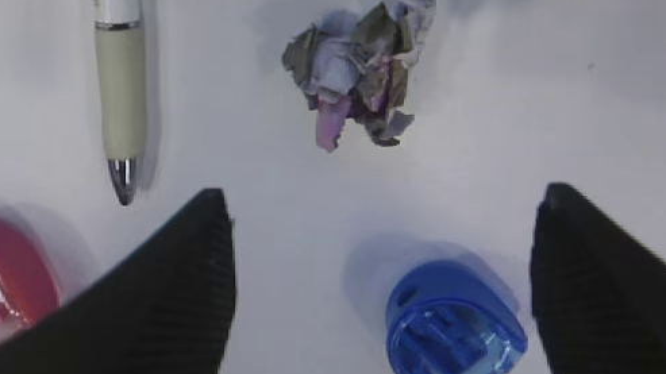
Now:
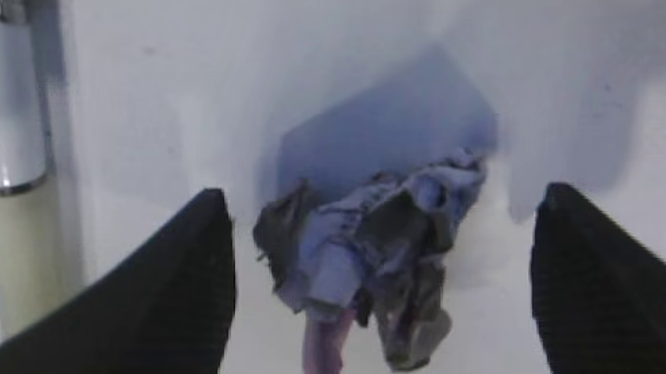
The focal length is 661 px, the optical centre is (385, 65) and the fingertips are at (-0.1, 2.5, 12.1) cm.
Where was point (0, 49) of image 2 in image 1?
out of view
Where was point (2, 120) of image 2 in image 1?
out of view
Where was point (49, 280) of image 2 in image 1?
[137, 90]
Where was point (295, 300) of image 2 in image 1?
[310, 89]
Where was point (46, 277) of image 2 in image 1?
[135, 89]
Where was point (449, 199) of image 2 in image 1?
[410, 13]
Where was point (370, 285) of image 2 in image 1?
[360, 86]
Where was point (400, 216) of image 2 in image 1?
[379, 25]
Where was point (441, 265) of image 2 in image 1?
[406, 66]
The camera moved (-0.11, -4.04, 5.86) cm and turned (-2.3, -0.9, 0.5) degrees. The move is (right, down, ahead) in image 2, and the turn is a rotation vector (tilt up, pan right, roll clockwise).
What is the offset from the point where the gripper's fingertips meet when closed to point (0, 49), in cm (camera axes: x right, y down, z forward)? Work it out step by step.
Match in image 1: out of view, so can't triangulate
Depth ≈ 11.7 cm
Right of the camera = (x - centre x) × depth / focal length = (0 - 385) × 11.7 / 661 = -6.8 cm
Down from the camera = (y - centre y) × depth / focal length = (49 - 65) × 11.7 / 661 = -0.3 cm
From the fingertips = (right, down, depth) - fingertips = (-6.8, -0.3, 11.7) - (-0.1, 2.5, 12.1) = (-6.7, -2.8, -0.4) cm
Between the fingers? no
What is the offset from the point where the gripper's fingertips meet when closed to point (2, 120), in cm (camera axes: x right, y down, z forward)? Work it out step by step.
Match in image 1: out of view, so can't triangulate
Depth ≈ 12.0 cm
Right of the camera = (x - centre x) × depth / focal length = (2 - 385) × 12.0 / 661 = -7.0 cm
Down from the camera = (y - centre y) × depth / focal length = (120 - 65) × 12.0 / 661 = 1.0 cm
From the fingertips = (right, down, depth) - fingertips = (-7.0, 1.0, 12.0) - (-0.1, 2.5, 12.1) = (-6.9, -1.5, -0.1) cm
Between the fingers? no
